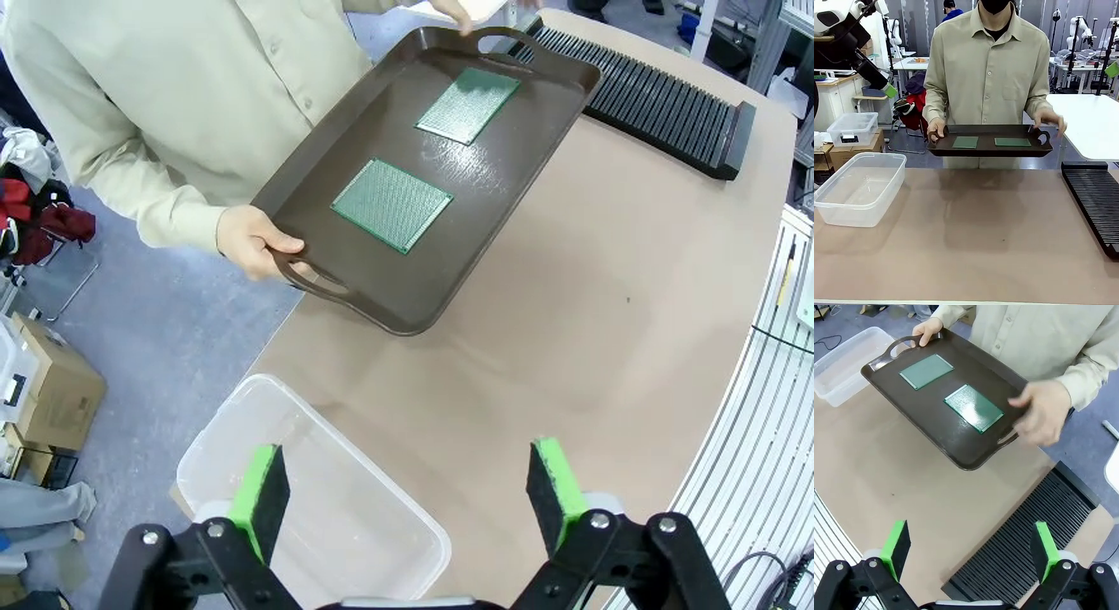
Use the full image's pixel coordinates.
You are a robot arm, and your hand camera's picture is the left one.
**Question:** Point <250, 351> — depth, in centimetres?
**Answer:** Point <250, 351> sits about 162 cm away.

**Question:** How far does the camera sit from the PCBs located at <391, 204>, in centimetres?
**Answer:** Looks like 49 cm.

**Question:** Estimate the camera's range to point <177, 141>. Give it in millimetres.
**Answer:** Somewhere near 500 mm.

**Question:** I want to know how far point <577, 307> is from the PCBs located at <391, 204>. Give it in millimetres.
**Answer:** About 287 mm.

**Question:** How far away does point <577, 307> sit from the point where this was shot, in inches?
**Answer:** Somewhere near 23 in.

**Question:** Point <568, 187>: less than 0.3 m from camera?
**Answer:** no

